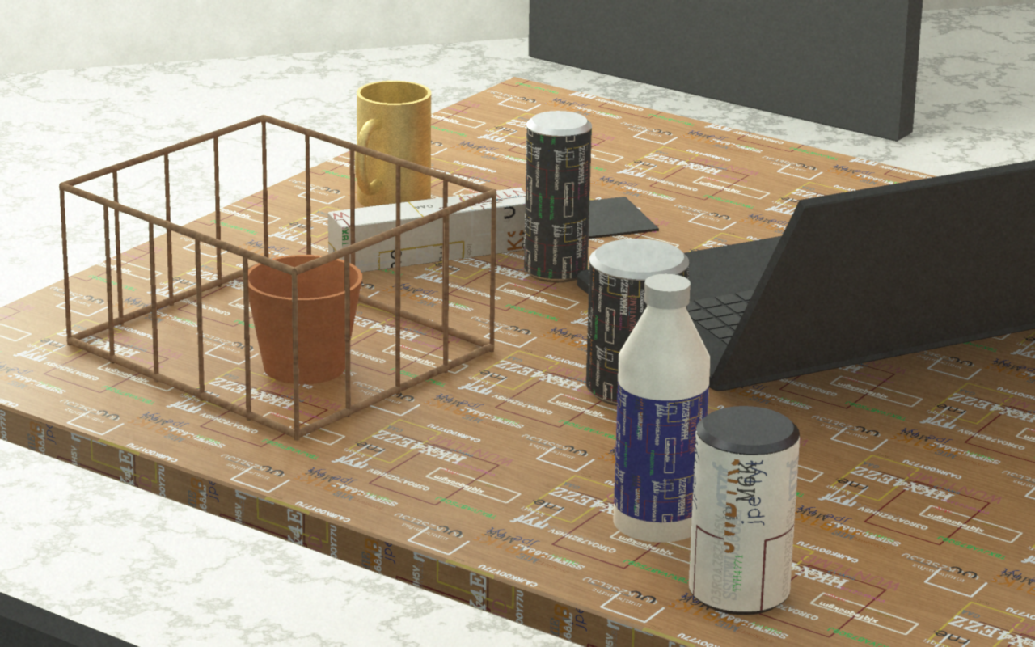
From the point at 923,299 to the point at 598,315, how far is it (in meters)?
0.255

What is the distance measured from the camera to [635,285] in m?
2.072

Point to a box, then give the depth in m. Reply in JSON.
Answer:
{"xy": [428, 236], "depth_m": 2.361}

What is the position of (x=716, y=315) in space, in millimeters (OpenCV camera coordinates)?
(157, -7, 2248)

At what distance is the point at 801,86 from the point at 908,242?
2.614m

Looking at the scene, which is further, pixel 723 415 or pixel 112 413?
pixel 112 413

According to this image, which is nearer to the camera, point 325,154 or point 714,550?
point 714,550

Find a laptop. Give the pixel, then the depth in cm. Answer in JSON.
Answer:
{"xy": [870, 277], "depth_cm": 209.6}

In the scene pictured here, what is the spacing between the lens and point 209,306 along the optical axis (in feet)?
7.480

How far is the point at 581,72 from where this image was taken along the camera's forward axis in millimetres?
4894

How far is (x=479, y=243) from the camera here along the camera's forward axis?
2.381 m

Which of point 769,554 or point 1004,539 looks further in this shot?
point 1004,539

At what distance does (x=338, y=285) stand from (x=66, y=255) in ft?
0.687

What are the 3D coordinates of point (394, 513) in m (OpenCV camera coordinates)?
(-0.084, 0.131, 1.954)

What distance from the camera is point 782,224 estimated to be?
2.466m

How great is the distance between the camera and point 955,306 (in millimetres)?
2186

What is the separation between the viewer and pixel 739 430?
1.802 m

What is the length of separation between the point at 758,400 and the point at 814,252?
0.493 ft

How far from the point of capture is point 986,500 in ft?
6.521
